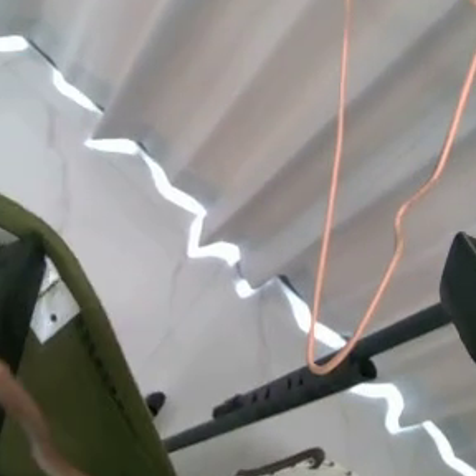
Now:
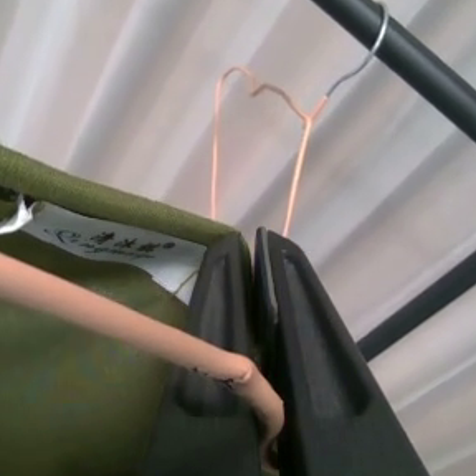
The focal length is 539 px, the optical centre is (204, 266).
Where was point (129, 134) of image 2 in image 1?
[211, 18]
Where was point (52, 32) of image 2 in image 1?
out of view
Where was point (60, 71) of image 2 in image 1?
out of view
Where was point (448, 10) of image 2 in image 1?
out of view
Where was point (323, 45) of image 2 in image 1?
out of view
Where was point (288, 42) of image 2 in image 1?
out of view
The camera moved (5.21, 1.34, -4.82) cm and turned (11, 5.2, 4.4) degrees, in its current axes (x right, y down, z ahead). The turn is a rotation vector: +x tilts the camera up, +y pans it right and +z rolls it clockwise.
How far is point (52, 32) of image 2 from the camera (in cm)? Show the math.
In image 1: out of view, so can't triangulate
Depth ≈ 123.3 cm
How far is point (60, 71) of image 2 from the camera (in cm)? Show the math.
In image 1: out of view, so can't triangulate
Depth ≈ 127.5 cm
